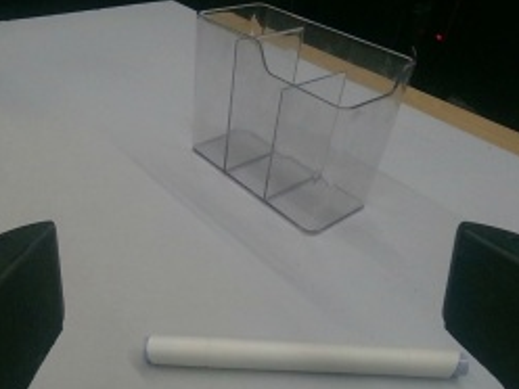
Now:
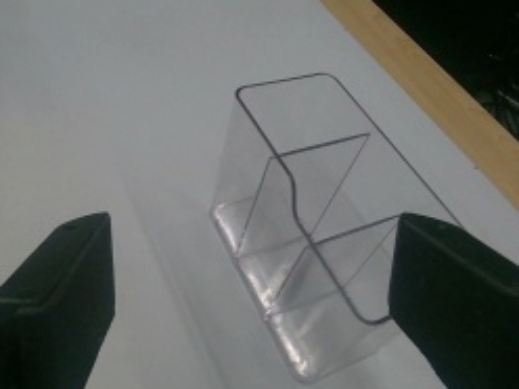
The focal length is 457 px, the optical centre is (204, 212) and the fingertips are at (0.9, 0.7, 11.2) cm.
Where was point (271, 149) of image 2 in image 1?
[236, 35]
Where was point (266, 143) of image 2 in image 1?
[231, 32]
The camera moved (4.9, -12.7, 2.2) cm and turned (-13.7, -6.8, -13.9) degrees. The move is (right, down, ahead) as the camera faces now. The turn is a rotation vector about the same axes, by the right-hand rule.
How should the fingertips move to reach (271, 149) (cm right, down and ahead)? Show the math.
Same point in image 1: (236, 35)
Lens distortion: small
With the camera's turn undone = (236, 35) rotated by (13.7, 6.8, 13.9) degrees = (362, -89)
Disparity in y = -89 - 149 = -238 px
Pixels from centre = -89 - 212 = -301 px
Depth = (focal length * move down - pixels from centre * move ahead) / disparity = (457 * (-12.7) - (-301) * 2.2) / (-238) = (-5803.9 - (-662.2)) / (-238) = -5141.7 / (-238) = 21.6 cm
Right of the camera = (x - centre x) * depth / focal length = (271 - 204) * 21.6 / 457 = 3.2 cm
Down from the camera = (y - centre y) * depth / focal length = (149 - 212) * 21.6 / 457 = -3.0 cm
Offset = (right, down, depth) - fingertips = (3.2, -3.0, 21.6) - (0.9, 0.7, 11.2) = (2.3, -3.7, 10.4) cm
Between the fingers? no
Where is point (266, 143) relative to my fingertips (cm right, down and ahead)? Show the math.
Same point in image 1: (231, 32)
Lens distortion: small
With the camera's turn undone = (231, 32) rotated by (13.7, 6.8, 13.9) degrees = (358, -94)
Disparity in y = -94 - 143 = -237 px
Pixels from centre = -94 - 212 = -306 px
Depth = (focal length * move down - pixels from centre * move ahead) / disparity = (457 * (-12.7) - (-306) * 2.2) / (-237) = (-5803.9 - (-673.2)) / (-237) = -5130.7 / (-237) = 21.6 cm
Right of the camera = (x - centre x) * depth / focal length = (266 - 204) * 21.6 / 457 = 2.9 cm
Down from the camera = (y - centre y) * depth / focal length = (143 - 212) * 21.6 / 457 = -3.3 cm
Offset = (right, down, depth) - fingertips = (2.9, -3.3, 21.6) - (0.9, 0.7, 11.2) = (2.0, -4.0, 10.4) cm
Between the fingers? no
